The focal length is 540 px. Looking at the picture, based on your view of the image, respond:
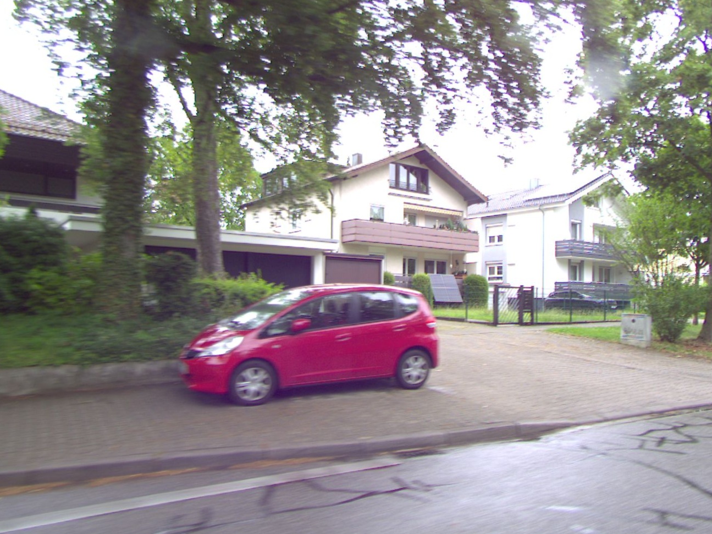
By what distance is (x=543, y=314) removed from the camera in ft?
71.4

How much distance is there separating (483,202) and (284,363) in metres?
38.7

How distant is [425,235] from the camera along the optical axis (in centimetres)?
3257

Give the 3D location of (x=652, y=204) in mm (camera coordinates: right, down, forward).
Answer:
(10945, -2224, 20103)

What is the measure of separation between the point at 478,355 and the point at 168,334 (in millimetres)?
6124

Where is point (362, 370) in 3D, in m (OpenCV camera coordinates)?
(0.08, 1.43, 7.72)

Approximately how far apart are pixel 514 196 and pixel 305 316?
35.8m

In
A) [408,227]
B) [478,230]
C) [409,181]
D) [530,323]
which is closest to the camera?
[530,323]

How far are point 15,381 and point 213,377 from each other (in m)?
2.90

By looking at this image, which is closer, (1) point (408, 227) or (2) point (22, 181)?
(2) point (22, 181)

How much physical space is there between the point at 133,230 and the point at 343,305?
3.84 meters

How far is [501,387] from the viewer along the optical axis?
27.6 feet

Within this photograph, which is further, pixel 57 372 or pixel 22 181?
pixel 22 181

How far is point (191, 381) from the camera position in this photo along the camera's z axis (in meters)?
6.95

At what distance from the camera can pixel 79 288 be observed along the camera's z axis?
9389 mm

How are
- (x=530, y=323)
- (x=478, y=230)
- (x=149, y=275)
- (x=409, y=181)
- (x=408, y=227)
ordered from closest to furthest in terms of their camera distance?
(x=149, y=275) < (x=530, y=323) < (x=408, y=227) < (x=409, y=181) < (x=478, y=230)

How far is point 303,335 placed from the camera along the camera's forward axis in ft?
23.9

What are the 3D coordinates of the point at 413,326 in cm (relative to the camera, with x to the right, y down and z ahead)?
(87, 87, 813)

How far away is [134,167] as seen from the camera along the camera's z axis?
8.87 meters

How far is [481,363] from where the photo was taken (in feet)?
33.9

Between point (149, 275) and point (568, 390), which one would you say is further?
point (149, 275)

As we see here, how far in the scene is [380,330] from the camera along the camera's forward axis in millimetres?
7847

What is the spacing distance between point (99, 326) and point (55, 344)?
68cm
